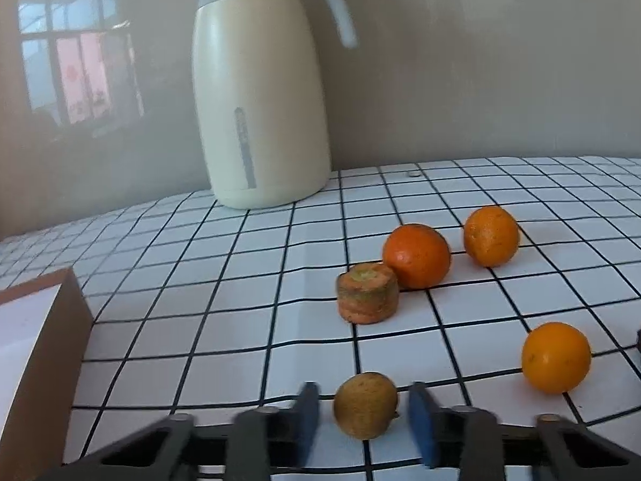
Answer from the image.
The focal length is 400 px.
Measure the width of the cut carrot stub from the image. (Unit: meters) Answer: 0.04 meters
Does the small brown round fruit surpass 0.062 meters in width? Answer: no
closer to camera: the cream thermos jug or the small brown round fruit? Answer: the small brown round fruit
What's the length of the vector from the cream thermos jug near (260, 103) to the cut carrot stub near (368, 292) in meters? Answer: 0.23 meters
